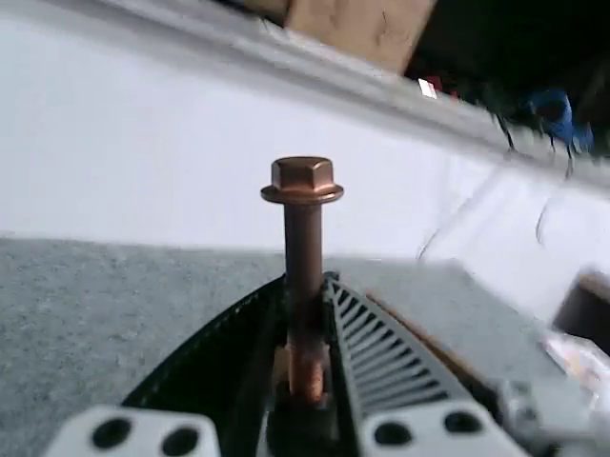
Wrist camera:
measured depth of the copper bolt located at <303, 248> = 12.1 centimetres
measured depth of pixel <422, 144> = 63.9 centimetres
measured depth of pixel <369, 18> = 51.2 centimetres
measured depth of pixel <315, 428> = 12.4 centimetres
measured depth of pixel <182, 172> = 47.1 centimetres
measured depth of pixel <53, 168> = 40.6 centimetres
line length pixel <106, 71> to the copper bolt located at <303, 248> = 35.8 centimetres
